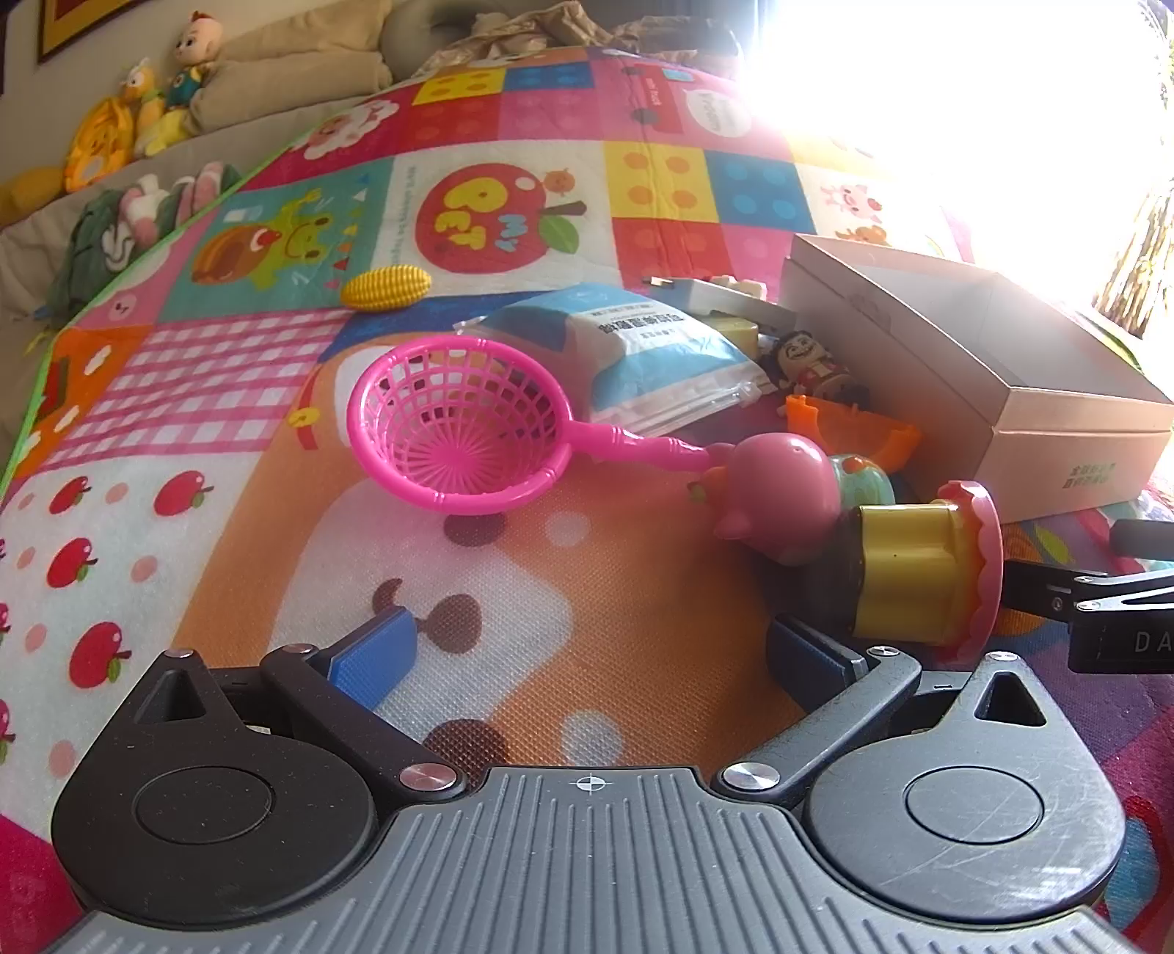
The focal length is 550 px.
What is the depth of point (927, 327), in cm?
19.1
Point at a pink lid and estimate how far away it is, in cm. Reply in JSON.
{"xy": [988, 574], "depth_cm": 12.2}
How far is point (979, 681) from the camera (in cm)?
7.5
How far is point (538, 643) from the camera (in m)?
0.160
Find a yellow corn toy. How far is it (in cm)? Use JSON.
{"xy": [386, 289], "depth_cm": 35.1}
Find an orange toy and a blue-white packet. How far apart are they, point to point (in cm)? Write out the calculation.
Orange toy: pixel (851, 434), depth ~ 20.3 cm
Blue-white packet: pixel (645, 353), depth ~ 22.1 cm
Gap across the image ~ 8.9 cm
Depth gap = 22.1 - 20.3 = 1.8 cm
Distance = sqrt(gap across the image**2 + depth gap**2) = sqrt(8.9**2 + 1.8**2) = 9.1 cm
